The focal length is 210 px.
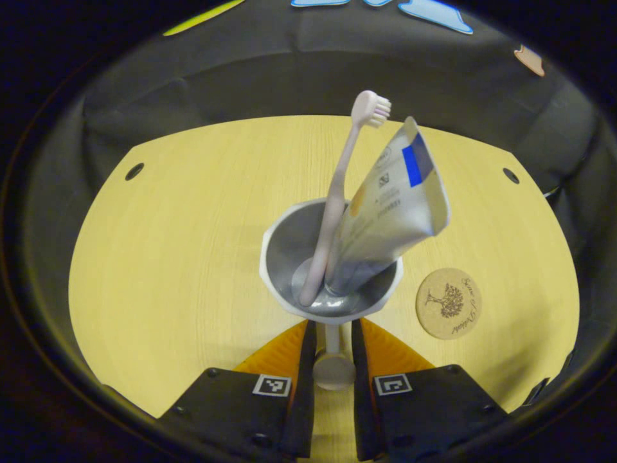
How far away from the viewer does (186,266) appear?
229mm

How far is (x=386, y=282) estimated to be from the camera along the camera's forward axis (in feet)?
0.349

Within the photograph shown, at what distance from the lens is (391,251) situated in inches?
2.84

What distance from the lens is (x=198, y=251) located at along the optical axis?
240mm

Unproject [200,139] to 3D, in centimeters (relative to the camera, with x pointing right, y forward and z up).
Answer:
(-25.2, 37.8, 23.6)

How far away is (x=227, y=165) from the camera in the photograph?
1.033ft

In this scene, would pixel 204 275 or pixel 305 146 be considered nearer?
pixel 204 275

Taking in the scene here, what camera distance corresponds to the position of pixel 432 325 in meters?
0.179

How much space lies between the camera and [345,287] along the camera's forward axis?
0.426 feet

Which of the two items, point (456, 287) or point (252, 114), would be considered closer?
point (456, 287)

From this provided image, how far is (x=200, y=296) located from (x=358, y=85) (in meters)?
0.506

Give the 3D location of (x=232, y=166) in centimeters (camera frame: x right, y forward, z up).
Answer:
(-12.9, 31.2, 12.1)

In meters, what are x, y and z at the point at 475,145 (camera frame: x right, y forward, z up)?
(0.464, 0.390, 0.288)

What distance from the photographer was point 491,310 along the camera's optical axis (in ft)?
0.581

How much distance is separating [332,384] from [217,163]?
37.2 cm

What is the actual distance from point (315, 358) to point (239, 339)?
13.0 centimetres

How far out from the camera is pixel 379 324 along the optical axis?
18.8cm

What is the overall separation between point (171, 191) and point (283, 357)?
342 millimetres

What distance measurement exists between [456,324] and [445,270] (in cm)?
8.2

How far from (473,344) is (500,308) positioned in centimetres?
7.9

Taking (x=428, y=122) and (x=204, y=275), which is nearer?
(x=204, y=275)
